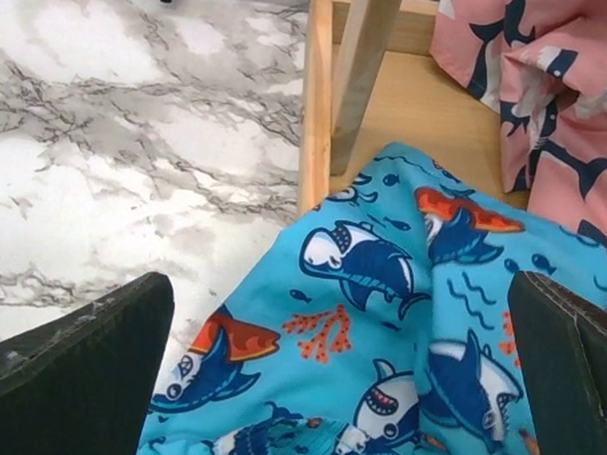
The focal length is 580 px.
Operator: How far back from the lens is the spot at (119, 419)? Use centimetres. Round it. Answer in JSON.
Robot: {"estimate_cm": 12}
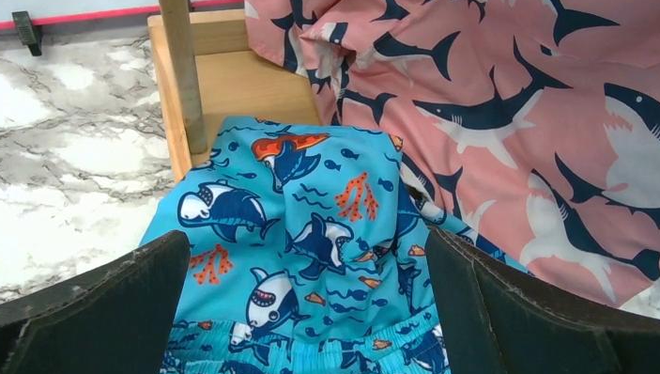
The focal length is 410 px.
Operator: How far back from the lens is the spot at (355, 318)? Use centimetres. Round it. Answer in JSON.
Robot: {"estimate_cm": 33}
